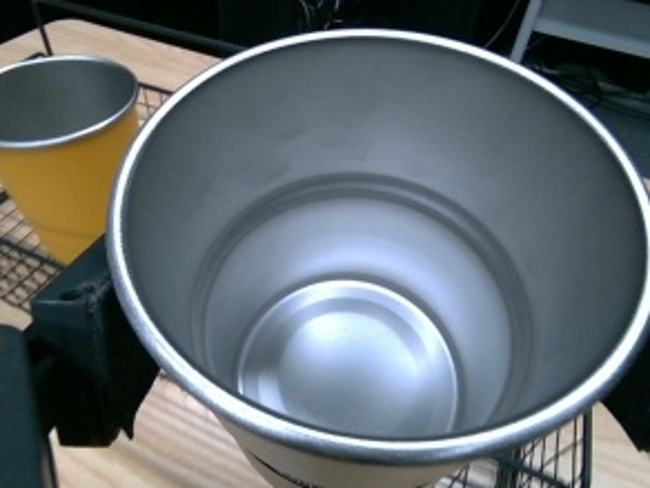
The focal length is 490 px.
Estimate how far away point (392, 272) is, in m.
0.123
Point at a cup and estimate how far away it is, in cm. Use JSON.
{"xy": [45, 114], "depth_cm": 27.6}
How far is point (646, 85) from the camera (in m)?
1.800
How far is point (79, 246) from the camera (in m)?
0.265
